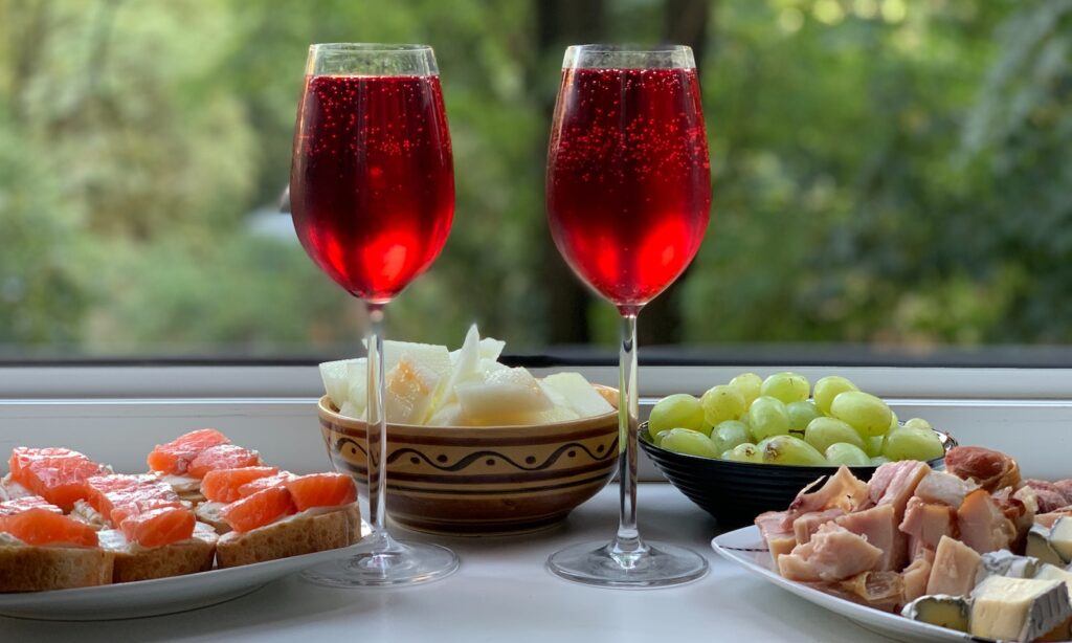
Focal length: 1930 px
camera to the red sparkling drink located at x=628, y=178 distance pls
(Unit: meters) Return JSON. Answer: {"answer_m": 0.841}
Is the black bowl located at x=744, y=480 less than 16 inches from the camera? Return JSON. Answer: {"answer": false}
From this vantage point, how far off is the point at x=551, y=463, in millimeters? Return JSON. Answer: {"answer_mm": 902}
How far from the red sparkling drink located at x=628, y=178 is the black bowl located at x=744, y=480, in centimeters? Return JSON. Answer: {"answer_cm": 15.6}
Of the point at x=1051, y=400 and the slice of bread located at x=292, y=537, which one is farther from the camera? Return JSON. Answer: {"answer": "point at x=1051, y=400"}
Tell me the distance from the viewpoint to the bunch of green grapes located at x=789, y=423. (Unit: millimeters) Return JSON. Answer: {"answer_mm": 948}
